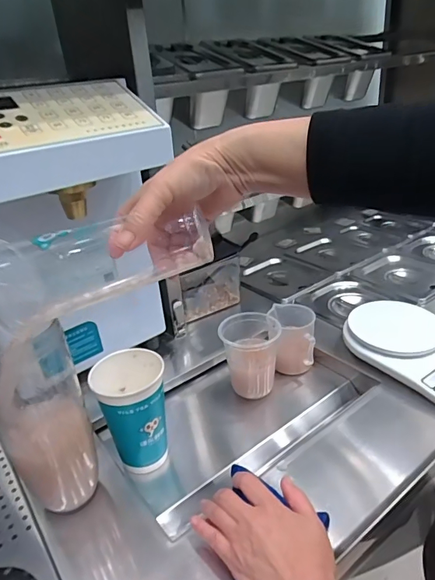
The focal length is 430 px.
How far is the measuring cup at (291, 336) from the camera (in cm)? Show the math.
Endpoints: (291, 303), (291, 375)
Actual span ≈ 11.3 cm
Span in the image = 375 - 303 = 72 px
Distance from the camera = focal length × actual span / span in the image = 430 × 11.3 / 72 = 67.5 cm
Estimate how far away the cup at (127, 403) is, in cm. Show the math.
Endpoints: (132, 348), (138, 474)
Actual span ≈ 15.6 cm
Span in the image = √((138 - 132)² + (474 - 348)²) = 126 px
Distance from the camera = focal length × actual span / span in the image = 430 × 15.6 / 126 = 53.2 cm
